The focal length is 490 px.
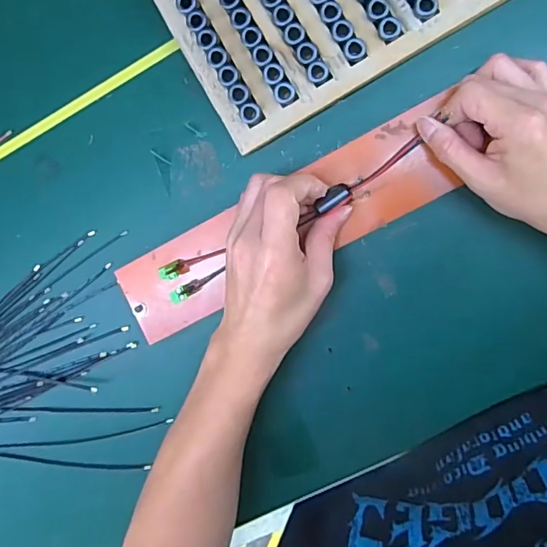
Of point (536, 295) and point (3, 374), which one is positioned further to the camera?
point (3, 374)

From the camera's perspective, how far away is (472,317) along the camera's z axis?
40.0cm

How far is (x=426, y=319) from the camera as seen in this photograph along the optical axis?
16.25 inches

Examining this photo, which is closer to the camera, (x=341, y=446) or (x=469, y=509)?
(x=469, y=509)

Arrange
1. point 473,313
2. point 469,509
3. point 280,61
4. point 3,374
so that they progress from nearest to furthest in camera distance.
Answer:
point 469,509 < point 280,61 < point 473,313 < point 3,374

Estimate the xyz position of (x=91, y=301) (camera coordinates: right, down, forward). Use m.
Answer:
(-0.164, 0.019, 0.463)

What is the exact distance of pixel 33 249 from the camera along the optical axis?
0.466 meters

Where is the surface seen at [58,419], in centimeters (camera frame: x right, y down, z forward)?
(-19.6, 12.5, 49.2)

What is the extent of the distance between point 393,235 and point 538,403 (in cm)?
15.9

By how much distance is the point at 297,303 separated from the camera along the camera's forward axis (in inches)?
14.20

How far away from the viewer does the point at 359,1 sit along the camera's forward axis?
0.343 m

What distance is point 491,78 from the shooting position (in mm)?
329

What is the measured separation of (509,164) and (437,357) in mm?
175

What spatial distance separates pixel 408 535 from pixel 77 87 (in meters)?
0.429

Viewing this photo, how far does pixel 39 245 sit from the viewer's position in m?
0.465

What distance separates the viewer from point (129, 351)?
0.462 meters

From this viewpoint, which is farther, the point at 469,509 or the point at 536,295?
the point at 536,295

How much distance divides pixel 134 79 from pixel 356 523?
387mm

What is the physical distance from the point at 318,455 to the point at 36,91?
0.409 m

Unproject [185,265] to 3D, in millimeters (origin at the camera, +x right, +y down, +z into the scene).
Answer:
(-75, -12, 432)

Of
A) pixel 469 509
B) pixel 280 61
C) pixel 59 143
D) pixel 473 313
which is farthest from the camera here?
pixel 59 143

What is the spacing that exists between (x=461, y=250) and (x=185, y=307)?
0.766ft

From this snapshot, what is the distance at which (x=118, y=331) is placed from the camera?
1.510 feet
